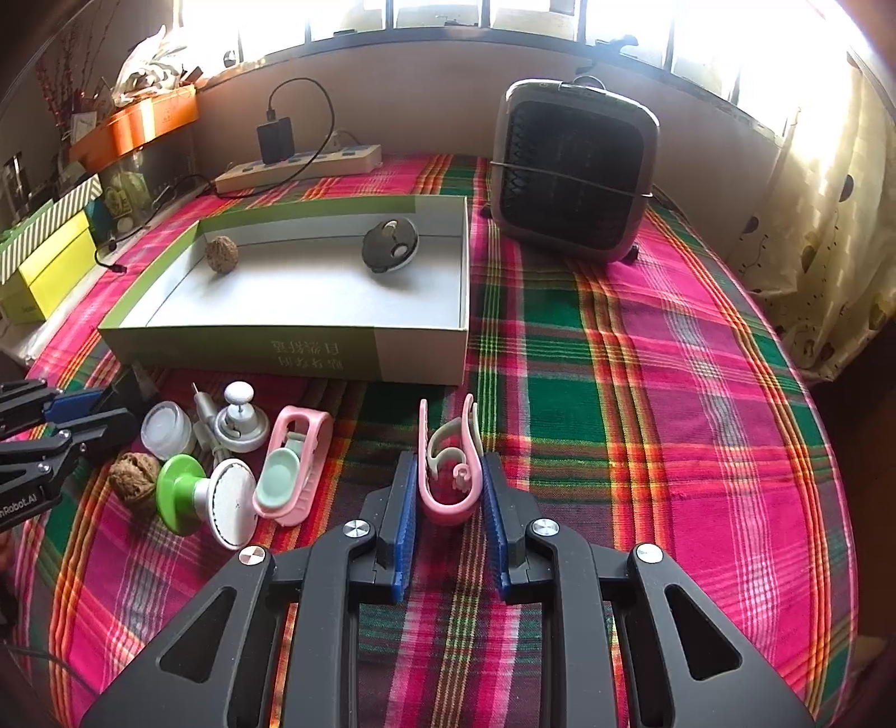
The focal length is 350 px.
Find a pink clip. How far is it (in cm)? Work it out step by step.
Position in the image: (468, 471)
Opposite edges: (418, 460), (479, 460)
Size in the image = 479 - 418 = 61 px
True size ≈ 2.1 cm
Depth = focal length · true size / size in the image = 350 · 2.1 / 61 = 12.0 cm
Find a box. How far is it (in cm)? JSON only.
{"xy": [300, 307], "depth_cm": 19.7}
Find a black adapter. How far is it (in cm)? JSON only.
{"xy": [275, 135], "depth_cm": 35.1}
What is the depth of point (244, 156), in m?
0.447
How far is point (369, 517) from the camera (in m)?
0.085
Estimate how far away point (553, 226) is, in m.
0.225
